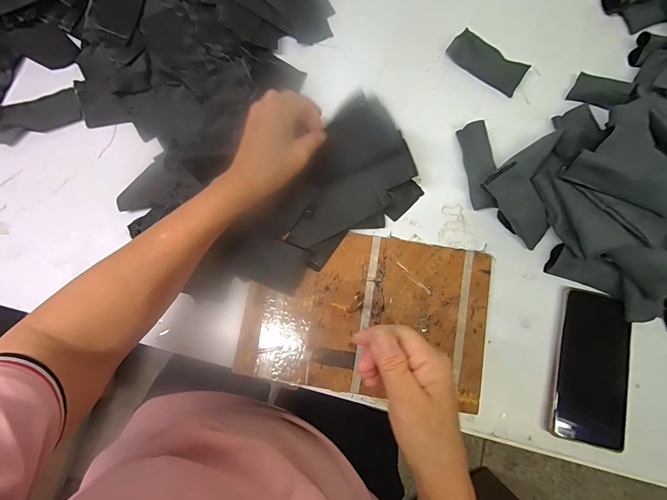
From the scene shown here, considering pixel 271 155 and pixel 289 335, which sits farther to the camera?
pixel 289 335

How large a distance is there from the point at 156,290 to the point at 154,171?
0.198 m

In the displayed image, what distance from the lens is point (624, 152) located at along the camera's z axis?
0.309m

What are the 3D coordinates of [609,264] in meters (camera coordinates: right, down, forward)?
(0.306, 0.016, 0.358)

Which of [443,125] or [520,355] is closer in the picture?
[520,355]

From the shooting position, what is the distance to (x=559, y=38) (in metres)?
0.442

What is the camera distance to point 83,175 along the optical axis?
41.4 cm

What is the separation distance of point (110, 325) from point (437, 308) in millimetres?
314

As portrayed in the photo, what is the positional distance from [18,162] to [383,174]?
1.538ft

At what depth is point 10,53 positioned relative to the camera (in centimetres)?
43.9

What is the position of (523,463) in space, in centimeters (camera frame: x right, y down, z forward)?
(60.4, 68.0, 102.6)

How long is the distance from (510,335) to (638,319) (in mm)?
131

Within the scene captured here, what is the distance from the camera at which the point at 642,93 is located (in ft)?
1.120

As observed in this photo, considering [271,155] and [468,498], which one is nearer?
[468,498]

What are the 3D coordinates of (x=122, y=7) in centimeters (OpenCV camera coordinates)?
(-26.0, -29.9, 39.8)

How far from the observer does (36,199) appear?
40.6cm

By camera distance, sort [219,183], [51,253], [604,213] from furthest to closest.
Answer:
[51,253], [604,213], [219,183]

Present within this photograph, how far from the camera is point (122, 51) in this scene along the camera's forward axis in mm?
406

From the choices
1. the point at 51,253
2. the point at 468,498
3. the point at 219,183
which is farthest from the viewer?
the point at 51,253

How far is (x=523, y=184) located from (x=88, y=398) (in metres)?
0.446

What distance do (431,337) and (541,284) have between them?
14.8cm

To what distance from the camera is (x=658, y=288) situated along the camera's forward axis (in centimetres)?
33.3

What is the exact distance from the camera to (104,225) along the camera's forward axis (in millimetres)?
390
